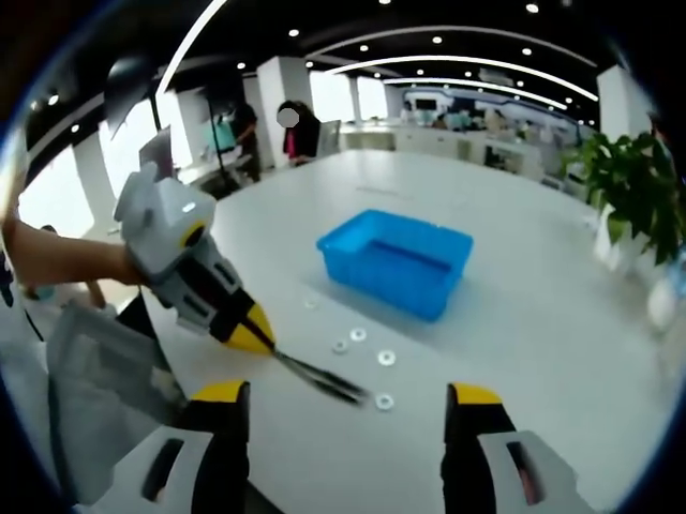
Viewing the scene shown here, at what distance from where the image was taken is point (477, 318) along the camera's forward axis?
0.23 m

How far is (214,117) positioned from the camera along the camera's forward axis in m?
1.23

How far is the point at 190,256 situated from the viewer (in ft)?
0.57

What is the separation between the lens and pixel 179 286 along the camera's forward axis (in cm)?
15.9

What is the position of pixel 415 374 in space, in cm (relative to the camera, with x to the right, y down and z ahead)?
(6.5, 9.4, 19.1)

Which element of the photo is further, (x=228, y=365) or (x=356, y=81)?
(x=356, y=81)

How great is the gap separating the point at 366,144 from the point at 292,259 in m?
3.23

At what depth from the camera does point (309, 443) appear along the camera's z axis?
0.486 ft

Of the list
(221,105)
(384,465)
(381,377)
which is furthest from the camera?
(221,105)

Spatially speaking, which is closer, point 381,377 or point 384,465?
point 384,465

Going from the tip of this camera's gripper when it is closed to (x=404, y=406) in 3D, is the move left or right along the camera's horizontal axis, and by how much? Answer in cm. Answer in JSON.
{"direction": "right", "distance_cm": 4.7}

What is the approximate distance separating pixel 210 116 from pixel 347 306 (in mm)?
1824

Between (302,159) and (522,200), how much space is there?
1756 millimetres

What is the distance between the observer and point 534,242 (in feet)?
1.09

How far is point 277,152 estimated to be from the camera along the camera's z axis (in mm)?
3540

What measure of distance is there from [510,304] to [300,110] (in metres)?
2.05

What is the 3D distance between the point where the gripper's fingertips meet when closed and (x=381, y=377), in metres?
0.08

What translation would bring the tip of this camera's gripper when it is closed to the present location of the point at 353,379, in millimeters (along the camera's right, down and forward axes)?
(3, 36, 69)

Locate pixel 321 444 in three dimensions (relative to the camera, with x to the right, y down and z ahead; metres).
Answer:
(-0.020, 0.140, 0.147)

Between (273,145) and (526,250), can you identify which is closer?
(526,250)

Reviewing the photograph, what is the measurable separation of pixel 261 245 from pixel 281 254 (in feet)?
0.21

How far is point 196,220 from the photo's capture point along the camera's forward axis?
13.5 centimetres

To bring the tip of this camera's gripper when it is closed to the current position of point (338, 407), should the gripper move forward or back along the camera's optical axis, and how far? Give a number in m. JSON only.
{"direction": "forward", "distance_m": 0.049}

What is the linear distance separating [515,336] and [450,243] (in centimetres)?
14.7

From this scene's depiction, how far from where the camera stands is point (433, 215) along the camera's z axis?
0.43 metres

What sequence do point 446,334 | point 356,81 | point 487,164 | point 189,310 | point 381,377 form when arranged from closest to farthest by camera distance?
point 189,310 < point 381,377 < point 446,334 < point 487,164 < point 356,81

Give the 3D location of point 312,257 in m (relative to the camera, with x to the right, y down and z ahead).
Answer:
(-0.052, -0.025, 0.353)
